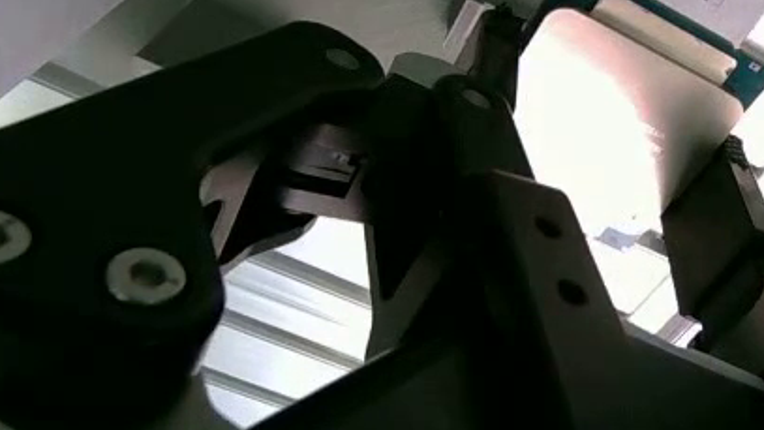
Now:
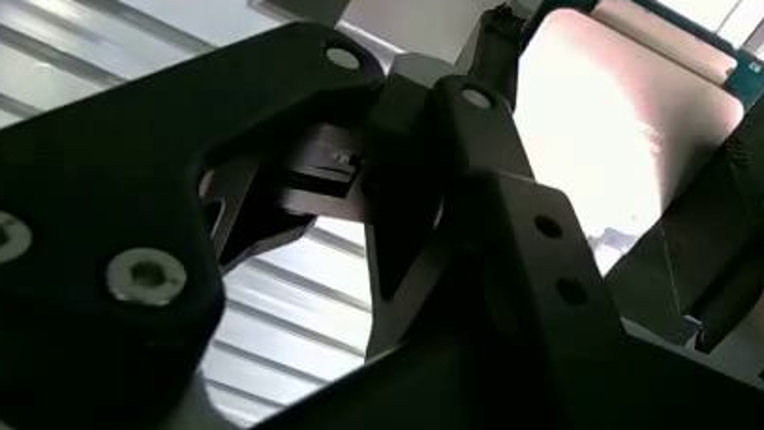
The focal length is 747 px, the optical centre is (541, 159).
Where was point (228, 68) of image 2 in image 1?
on the gripper
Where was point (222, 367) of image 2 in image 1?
out of view
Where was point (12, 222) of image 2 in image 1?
on the gripper
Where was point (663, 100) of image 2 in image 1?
moved
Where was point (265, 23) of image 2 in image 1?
hidden
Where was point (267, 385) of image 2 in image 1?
out of view
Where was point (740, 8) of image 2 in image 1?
out of view
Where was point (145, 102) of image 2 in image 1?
on the gripper
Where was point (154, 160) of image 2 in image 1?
on the gripper
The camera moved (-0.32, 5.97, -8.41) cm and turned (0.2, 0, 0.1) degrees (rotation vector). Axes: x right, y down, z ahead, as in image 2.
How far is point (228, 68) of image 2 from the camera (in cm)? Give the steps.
Same point in image 1: it moves with the camera, so can't triangulate
Depth by eye ~ 9.6 cm
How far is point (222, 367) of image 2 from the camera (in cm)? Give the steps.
Same point in image 1: out of view, so can't triangulate
Depth by eye ~ 47.1 cm
